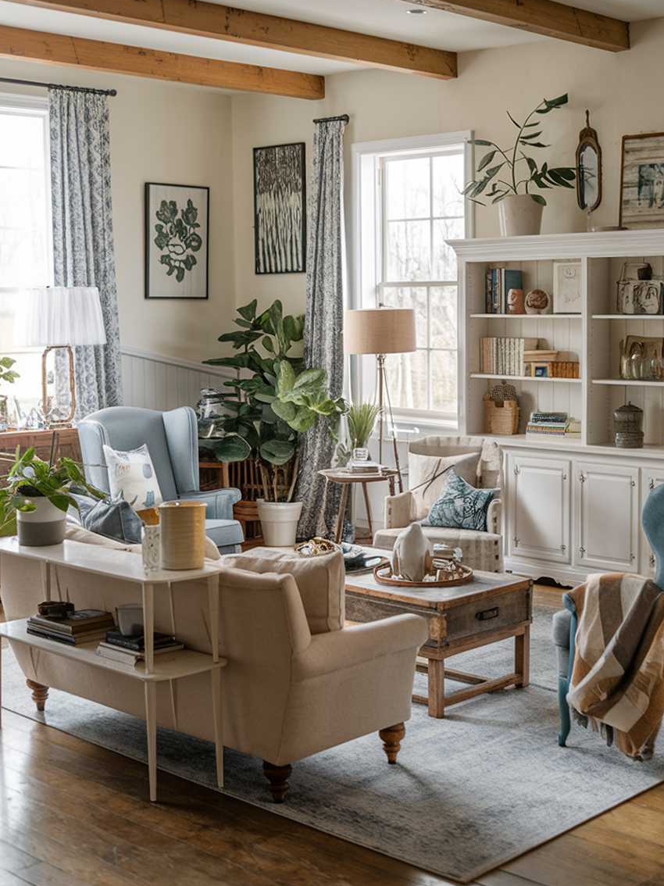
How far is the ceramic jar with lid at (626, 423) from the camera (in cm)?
689.5
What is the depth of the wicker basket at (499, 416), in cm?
760.2
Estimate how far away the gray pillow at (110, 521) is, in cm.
508.6
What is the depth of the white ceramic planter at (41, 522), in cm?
464.8
